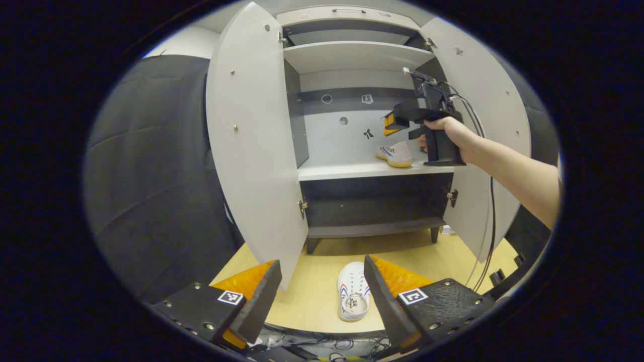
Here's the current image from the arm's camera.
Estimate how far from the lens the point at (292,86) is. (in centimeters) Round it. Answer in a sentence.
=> The point at (292,86) is at a depth of 44 cm.
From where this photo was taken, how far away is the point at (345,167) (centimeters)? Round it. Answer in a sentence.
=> In camera coordinates, the point at (345,167) has a depth of 45 cm.
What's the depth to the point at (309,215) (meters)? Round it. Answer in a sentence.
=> The estimated depth of the point at (309,215) from the camera is 0.60 m.
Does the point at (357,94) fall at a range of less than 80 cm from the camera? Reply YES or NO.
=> YES.
